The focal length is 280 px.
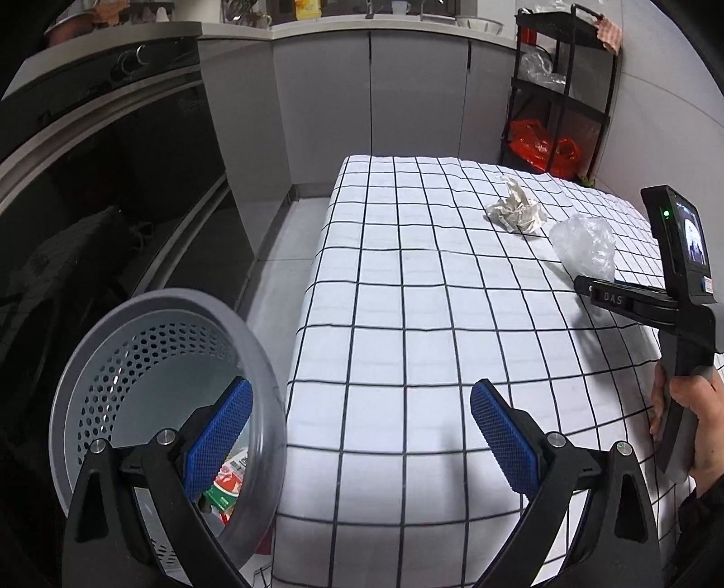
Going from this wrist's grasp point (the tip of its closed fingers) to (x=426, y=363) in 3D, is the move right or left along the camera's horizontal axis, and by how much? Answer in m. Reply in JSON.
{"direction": "right", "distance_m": 0.045}

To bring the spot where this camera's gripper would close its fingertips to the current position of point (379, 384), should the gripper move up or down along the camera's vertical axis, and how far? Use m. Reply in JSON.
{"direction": "down", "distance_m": 0.020}

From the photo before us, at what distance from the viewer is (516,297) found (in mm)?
227

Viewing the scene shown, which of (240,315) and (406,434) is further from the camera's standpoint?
(240,315)

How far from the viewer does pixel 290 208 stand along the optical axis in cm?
112.5

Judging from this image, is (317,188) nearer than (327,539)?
No

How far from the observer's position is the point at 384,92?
791mm

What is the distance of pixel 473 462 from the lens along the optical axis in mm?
142

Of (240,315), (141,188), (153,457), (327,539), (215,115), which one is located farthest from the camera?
(240,315)

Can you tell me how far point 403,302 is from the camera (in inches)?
8.91

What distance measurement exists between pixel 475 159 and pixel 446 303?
1.022m

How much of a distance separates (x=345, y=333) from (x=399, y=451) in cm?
9.6

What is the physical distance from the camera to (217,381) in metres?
0.292

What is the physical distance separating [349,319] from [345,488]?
126mm

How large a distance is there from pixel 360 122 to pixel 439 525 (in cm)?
112.3

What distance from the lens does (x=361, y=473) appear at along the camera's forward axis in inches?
5.62

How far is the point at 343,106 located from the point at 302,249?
0.567 m

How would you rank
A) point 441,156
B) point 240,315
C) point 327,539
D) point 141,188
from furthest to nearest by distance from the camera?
point 441,156 > point 240,315 > point 141,188 > point 327,539

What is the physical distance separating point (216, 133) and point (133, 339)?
0.515 m

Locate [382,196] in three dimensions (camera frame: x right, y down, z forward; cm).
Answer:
(2.5, -13.8, 34.1)

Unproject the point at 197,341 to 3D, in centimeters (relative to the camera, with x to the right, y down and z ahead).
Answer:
(-17.3, 4.1, 25.1)

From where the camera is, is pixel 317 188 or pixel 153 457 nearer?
pixel 153 457

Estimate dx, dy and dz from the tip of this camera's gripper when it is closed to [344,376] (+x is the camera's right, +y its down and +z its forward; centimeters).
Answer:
(-1.2, 1.6, 5.5)

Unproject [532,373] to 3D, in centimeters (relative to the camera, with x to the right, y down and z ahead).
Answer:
(13.0, 5.4, 17.8)

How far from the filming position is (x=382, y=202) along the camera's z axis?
332 mm

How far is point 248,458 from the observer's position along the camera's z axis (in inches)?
5.05

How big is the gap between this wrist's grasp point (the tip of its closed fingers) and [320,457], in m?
0.067
